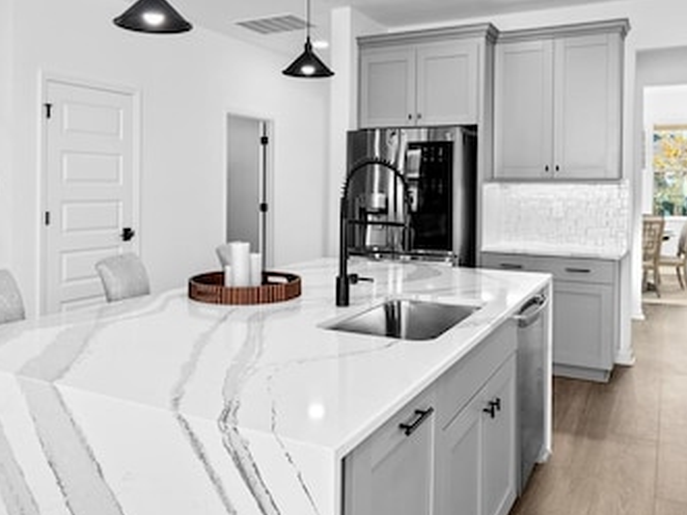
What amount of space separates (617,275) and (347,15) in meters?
2.74

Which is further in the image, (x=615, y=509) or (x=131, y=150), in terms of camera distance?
(x=131, y=150)

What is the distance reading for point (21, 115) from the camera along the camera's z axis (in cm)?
420

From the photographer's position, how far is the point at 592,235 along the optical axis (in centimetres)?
499

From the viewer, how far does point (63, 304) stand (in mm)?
4603

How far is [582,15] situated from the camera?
4.89 meters

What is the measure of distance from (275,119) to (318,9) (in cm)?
188

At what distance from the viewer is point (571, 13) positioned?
4922 mm

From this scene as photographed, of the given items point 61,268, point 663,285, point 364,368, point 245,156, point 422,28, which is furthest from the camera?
point 663,285

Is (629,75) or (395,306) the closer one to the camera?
(395,306)

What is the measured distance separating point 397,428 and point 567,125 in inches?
152

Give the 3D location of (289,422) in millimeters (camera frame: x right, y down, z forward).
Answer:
(-98, 295, 1221)

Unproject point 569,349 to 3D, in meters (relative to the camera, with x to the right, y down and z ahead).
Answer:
(1.53, 0.61, 4.54)

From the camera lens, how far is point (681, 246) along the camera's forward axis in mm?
8000

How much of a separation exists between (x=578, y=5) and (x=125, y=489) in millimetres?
4783

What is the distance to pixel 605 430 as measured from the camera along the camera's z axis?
3.62 meters

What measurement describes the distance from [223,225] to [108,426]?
4.69 meters

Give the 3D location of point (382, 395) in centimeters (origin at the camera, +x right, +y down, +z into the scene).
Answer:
(8, 27, 136)

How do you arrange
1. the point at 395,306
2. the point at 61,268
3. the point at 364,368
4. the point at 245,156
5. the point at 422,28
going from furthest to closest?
the point at 245,156 > the point at 422,28 > the point at 61,268 > the point at 395,306 > the point at 364,368

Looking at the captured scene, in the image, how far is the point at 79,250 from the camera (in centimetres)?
466

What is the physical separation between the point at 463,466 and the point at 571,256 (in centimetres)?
286

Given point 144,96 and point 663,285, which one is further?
point 663,285
